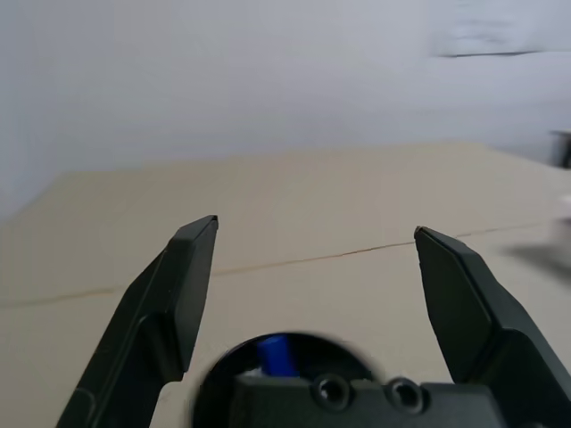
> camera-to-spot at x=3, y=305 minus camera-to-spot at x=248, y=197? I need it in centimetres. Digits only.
-24.3
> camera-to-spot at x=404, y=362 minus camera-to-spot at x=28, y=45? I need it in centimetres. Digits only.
-57.9
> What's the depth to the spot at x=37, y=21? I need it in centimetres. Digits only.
85.0
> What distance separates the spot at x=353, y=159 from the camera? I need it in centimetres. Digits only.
84.3
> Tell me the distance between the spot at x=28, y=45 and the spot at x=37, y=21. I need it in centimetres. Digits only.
6.0
